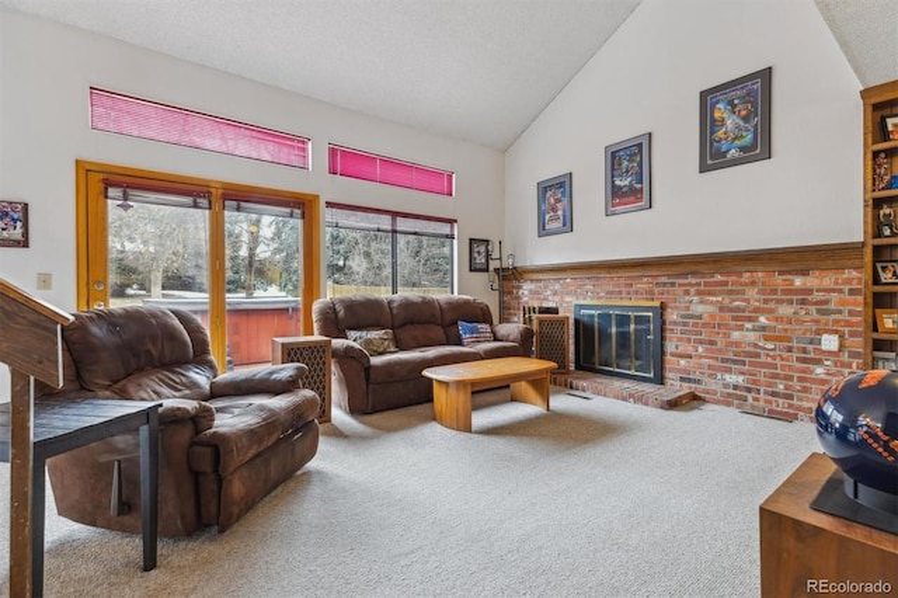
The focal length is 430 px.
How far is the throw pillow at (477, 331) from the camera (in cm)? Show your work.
Edge pixels: (458, 333), (492, 333)
Physical size ≈ 37.2 cm
Apparent size = 492 − 458 = 34 px
Depth = focal length × physical size ÷ apparent size = 430 × 37.2 ÷ 34 = 470.5 cm
